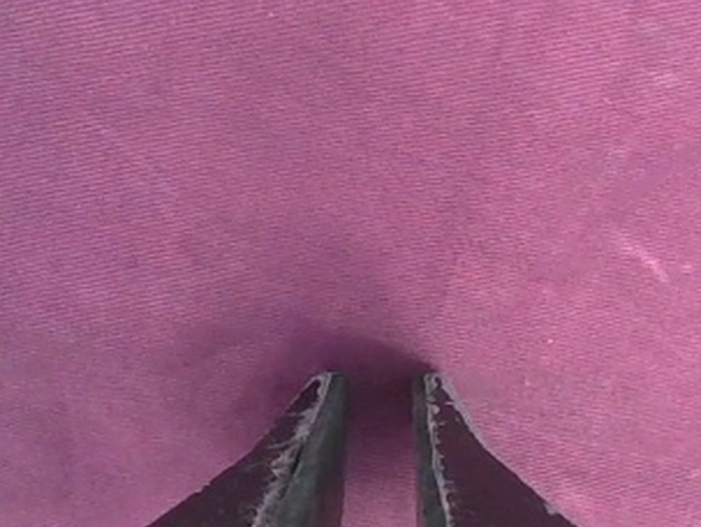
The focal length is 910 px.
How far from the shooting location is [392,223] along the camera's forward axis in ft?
0.47

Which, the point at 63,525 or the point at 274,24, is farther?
the point at 63,525

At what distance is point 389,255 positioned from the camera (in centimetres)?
14.5

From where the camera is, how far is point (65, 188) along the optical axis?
14.1 centimetres

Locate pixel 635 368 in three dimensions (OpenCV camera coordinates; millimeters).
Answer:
(49, 18, 151)

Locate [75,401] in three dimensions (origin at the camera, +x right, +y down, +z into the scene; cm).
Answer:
(-4.4, 2.2, 15.2)

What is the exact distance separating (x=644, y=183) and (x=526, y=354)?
0.03 m

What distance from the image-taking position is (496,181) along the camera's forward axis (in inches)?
5.56

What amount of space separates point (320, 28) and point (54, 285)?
0.06 meters

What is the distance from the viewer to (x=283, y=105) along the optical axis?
0.14m

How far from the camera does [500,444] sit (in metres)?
0.15

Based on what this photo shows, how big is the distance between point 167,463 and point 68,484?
0.02 metres

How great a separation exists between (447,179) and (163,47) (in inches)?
1.86

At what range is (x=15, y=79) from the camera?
0.14 m

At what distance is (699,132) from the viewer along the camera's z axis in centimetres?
13.9

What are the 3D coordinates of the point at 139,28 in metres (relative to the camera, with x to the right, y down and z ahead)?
(-0.031, -0.034, 0.134)

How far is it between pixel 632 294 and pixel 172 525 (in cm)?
8.9

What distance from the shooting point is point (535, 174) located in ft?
0.46

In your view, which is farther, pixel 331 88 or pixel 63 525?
pixel 63 525

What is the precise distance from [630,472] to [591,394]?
18 millimetres

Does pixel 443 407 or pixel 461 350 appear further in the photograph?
pixel 461 350
